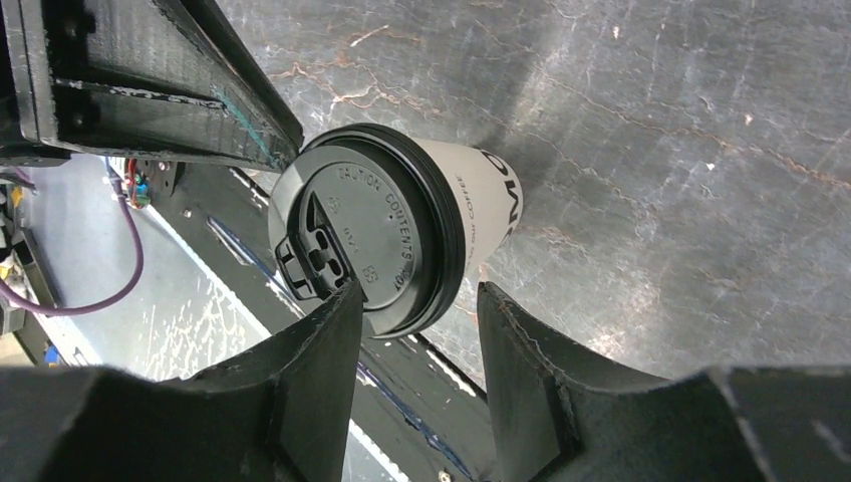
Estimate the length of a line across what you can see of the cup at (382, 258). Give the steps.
Actual size ≈ 7.7 cm
Opposite edges: (364, 332), (412, 139)
Size in pixels = √((412 − 364)² + (332 − 139)²) = 199 px
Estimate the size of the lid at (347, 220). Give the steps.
Actual size ≈ 7.7 cm
Opposite edges: (318, 146), (392, 332)
Size in pixels = √((392 − 318)² + (332 − 146)²) = 200 px
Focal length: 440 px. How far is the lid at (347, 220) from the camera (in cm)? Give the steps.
Distance = focal length × actual size / size in pixels = 440 × 7.7 / 200 = 16.9 cm
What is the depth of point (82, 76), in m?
0.144
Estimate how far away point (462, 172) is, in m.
0.183
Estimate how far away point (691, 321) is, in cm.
22.2
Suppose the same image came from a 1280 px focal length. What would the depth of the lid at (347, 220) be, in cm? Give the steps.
Distance = focal length × actual size / size in pixels = 1280 × 7.7 / 200 = 49.3 cm
